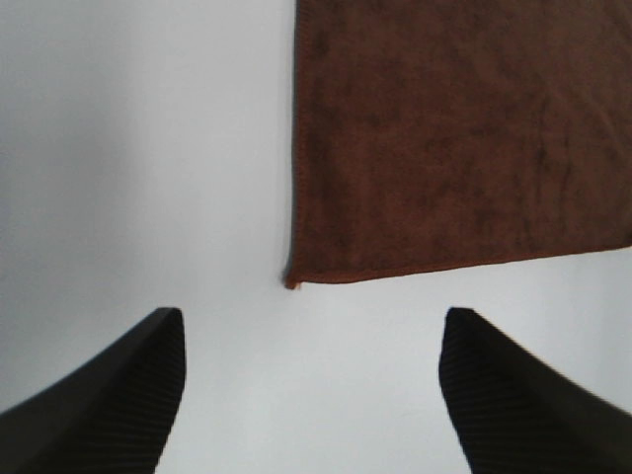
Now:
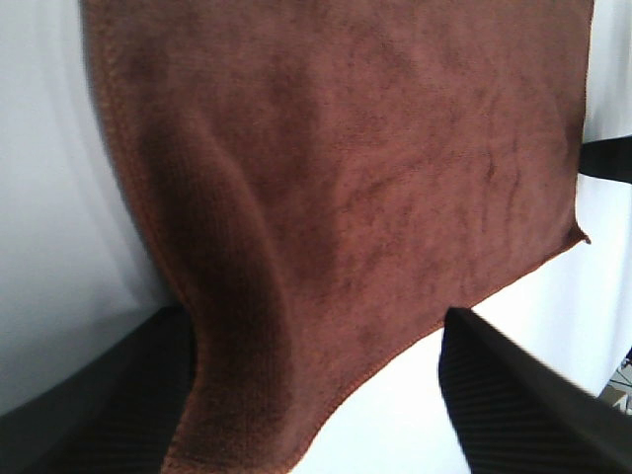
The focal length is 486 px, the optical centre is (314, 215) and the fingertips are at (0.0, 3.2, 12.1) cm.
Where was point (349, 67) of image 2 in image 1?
[429, 62]
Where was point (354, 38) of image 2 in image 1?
[432, 45]
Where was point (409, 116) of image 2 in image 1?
[472, 99]
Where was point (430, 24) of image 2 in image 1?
[488, 43]
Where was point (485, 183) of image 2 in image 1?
[538, 163]
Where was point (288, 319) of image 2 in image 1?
[383, 206]
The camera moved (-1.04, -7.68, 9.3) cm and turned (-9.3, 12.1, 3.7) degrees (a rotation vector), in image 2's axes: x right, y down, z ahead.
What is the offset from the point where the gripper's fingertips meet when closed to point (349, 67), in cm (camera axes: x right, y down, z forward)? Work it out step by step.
In image 1: (429, 62)
Lens distortion: small
Corrected for the turn = (429, 62) rotated by (9.3, -12.1, -3.7) degrees = (315, -29)
Disparity in y = -29 - 67 = -96 px
Pixels from centre = -29 - 215 = -244 px
Depth = (focal length * move down - pixels from centre * move ahead) / disparity = (486 * (-7.68) - (-244) * 9.3) / (-96) = (-3732.48 - (-2269.2)) / (-96) = -1463.28 / (-96) = 15.2 cm
Right of the camera = (x - centre x) * depth / focal length = (349 - 314) * 15.2 / 486 = 1.1 cm
Down from the camera = (y - centre y) * depth / focal length = (67 - 215) * 15.2 / 486 = -4.6 cm
Offset = (right, down, depth) - fingertips = (1.1, -4.6, 15.2) - (0.0, 3.2, 12.1) = (1.1, -7.8, 3.1) cm
Is that point where the fingertips would close? no
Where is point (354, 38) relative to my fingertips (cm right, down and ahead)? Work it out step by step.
In image 1: (432, 45)
Lens distortion: small
Corrected for the turn = (432, 45) rotated by (9.3, -12.1, -3.7) degrees = (317, -48)
Disparity in y = -48 - 38 = -86 px
Pixels from centre = -48 - 215 = -263 px
Depth = (focal length * move down - pixels from centre * move ahead) / disparity = (486 * (-7.68) - (-263) * 9.3) / (-86) = (-3732.48 - (-2445.9)) / (-86) = -1286.58 / (-86) = 15.0 cm
Right of the camera = (x - centre x) * depth / focal length = (354 - 314) * 15.0 / 486 = 1.2 cm
Down from the camera = (y - centre y) * depth / focal length = (38 - 215) * 15.0 / 486 = -5.5 cm
Offset = (right, down, depth) - fingertips = (1.2, -5.5, 15.0) - (0.0, 3.2, 12.1) = (1.2, -8.7, 2.9) cm
Is that point where the fingertips would close? no
